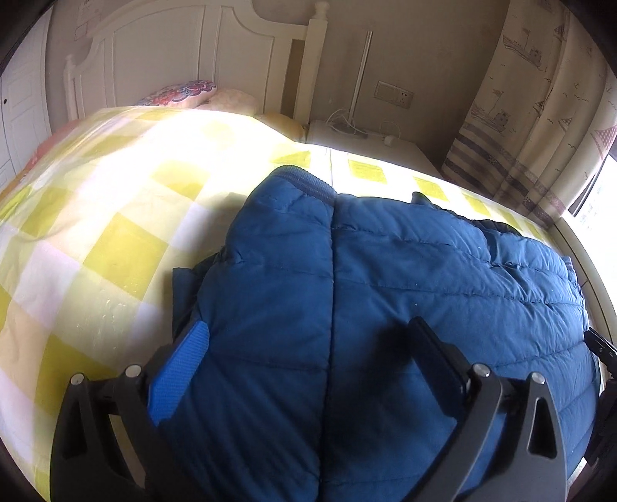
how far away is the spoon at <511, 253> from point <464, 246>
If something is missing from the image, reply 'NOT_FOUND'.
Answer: NOT_FOUND
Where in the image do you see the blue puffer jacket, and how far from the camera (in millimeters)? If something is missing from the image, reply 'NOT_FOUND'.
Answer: <386, 270>, 128 millimeters
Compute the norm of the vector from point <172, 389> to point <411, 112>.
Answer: approximately 1180 millimeters
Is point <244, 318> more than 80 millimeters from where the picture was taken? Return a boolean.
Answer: true
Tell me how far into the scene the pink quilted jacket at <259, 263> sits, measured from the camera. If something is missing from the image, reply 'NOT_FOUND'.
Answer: NOT_FOUND
